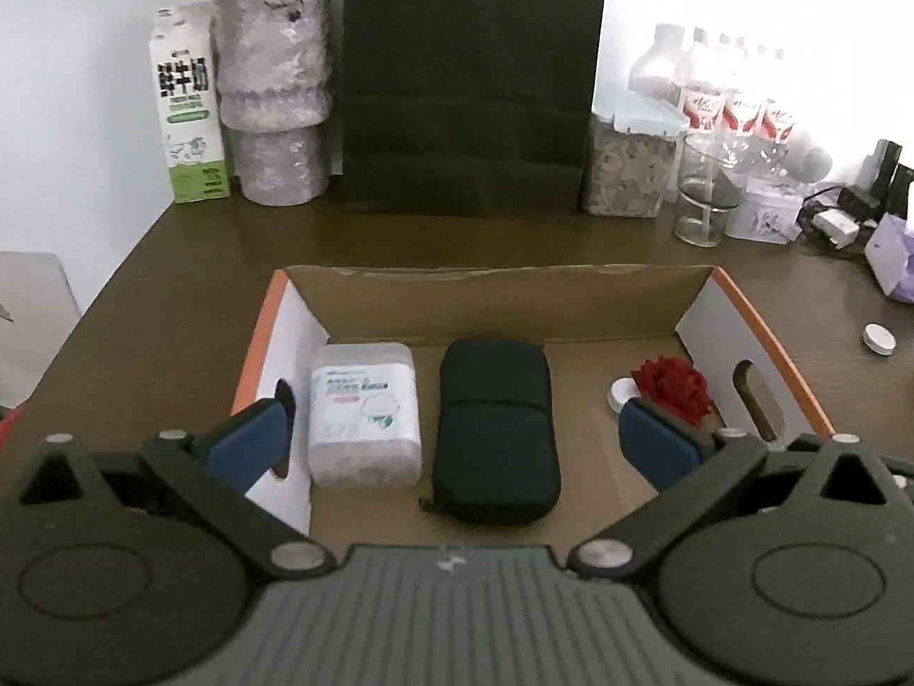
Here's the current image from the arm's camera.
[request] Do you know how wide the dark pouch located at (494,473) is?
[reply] My estimate is 2.7 inches.
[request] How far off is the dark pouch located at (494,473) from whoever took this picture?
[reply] About 10.8 inches.
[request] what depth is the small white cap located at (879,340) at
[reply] Estimated at 15.8 inches.
